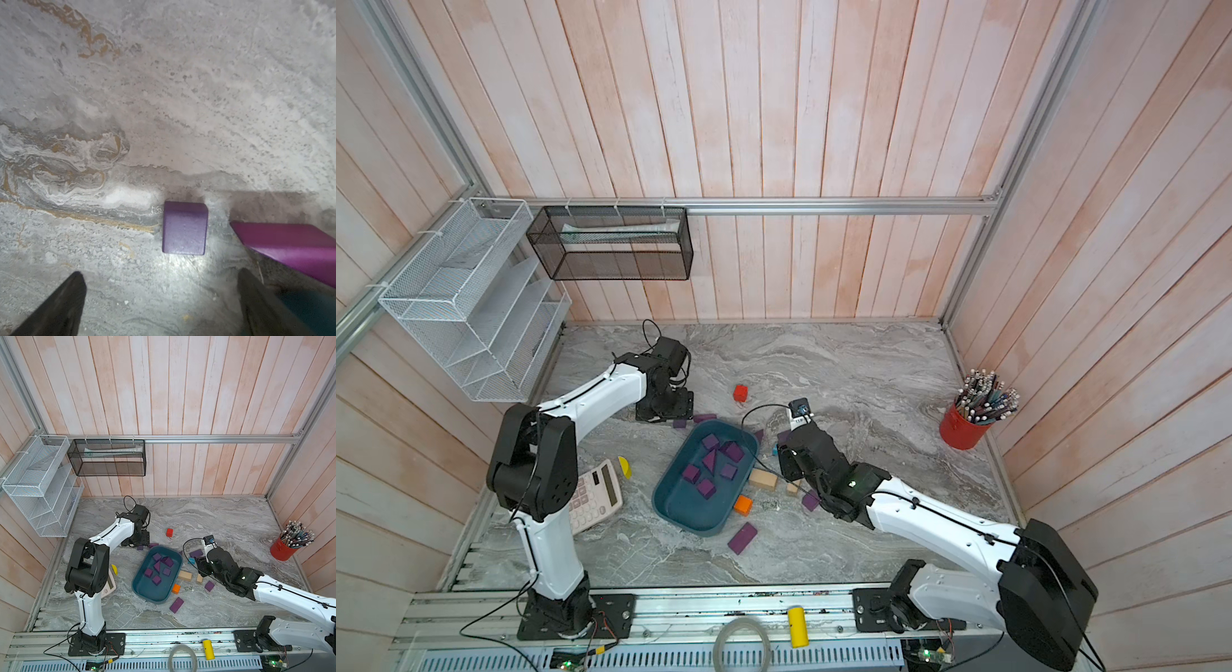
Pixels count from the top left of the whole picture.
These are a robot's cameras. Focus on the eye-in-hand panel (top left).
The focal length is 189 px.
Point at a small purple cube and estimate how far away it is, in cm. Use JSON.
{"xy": [185, 228], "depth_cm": 12.2}
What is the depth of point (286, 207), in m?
0.13
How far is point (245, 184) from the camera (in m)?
0.13
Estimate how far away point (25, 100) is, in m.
0.13
